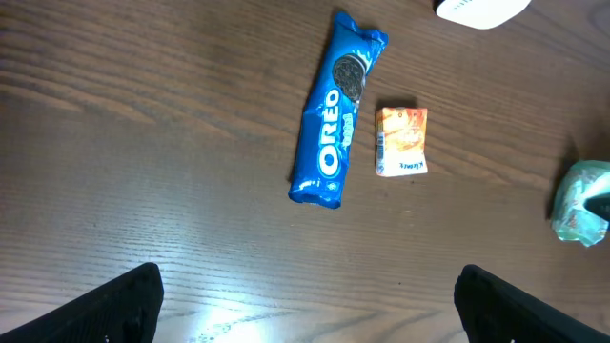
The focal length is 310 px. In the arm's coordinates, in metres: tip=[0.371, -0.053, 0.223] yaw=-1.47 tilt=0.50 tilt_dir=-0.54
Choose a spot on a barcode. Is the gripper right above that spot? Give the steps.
Barcode: at (379, 133)
Going straight down, the gripper lands at: (235, 191)
Error right in the picture ≈ 0.152 m
Error up in the picture ≈ 0.062 m
Picture right, in the arm's axes = (cos(yaw), sin(yaw)) = (cos(-1.47), sin(-1.47)) = (0.101, -0.995)
Picture up, in the arm's axes = (-sin(yaw), cos(yaw)) = (0.995, 0.101)
Move = error right × picture right + error up × picture up = 0.152 × (0.101, -0.995) + 0.062 × (0.995, 0.101) = (0.077, -0.145) m
Target = tip + move = (0.371, -0.053) + (0.077, -0.145) = (0.448, -0.198) m
Distance to move = √(0.077² + (-0.145)²) = 0.164 m
Lined up (within 0.02 m)? 0.164 ≥ 0.02, so no
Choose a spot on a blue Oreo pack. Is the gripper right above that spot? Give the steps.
Blue Oreo pack: at (356, 47)
Going straight down, the gripper lands at: (235, 191)
Error right in the picture ≈ 0.116 m
Error up in the picture ≈ 0.147 m
Picture right, in the arm's axes = (cos(yaw), sin(yaw)) = (cos(-1.47), sin(-1.47)) = (0.101, -0.995)
Picture up, in the arm's axes = (-sin(yaw), cos(yaw)) = (0.995, 0.101)
Move = error right × picture right + error up × picture up = 0.116 × (0.101, -0.995) + 0.147 × (0.995, 0.101) = (0.158, -0.101) m
Target = tip + move = (0.371, -0.053) + (0.158, -0.101) = (0.529, -0.154) m
Distance to move = √(0.158² + (-0.101)²) = 0.188 m
Lined up (within 0.02 m)? 0.188 ≥ 0.02, so no
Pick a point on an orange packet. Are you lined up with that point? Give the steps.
Orange packet: at (401, 122)
Going straight down, the gripper lands at: (235, 191)
Error right in the picture ≈ 0.170 m
Error up in the picture ≈ 0.074 m
Picture right, in the arm's axes = (cos(yaw), sin(yaw)) = (cos(-1.47), sin(-1.47)) = (0.101, -0.995)
Picture up, in the arm's axes = (-sin(yaw), cos(yaw)) = (0.995, 0.101)
Move = error right × picture right + error up × picture up = 0.170 × (0.101, -0.995) + 0.074 × (0.995, 0.101) = (0.091, -0.162) m
Target = tip + move = (0.371, -0.053) + (0.091, -0.162) = (0.462, -0.215) m
Distance to move = √(0.091² + (-0.162)²) = 0.186 m
Lined up (within 0.02 m)? 0.186 ≥ 0.02, so no
